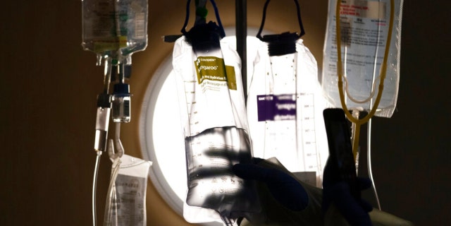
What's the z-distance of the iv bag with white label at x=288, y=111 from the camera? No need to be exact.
Approx. 1.5 m.
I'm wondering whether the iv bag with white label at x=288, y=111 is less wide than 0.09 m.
Nope.
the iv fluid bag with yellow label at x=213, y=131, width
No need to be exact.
Approx. 0.1 m.
